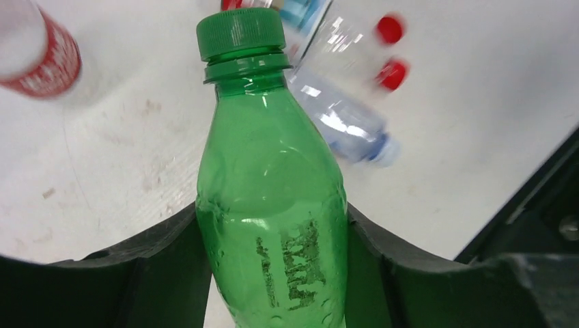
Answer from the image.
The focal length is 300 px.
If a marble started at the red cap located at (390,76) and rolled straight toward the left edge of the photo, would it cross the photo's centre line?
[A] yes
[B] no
A

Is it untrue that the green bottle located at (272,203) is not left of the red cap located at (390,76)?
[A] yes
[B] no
A

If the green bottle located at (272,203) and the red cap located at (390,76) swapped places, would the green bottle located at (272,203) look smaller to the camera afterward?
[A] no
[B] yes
B

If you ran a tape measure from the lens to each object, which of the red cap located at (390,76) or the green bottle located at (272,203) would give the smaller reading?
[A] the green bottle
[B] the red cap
A

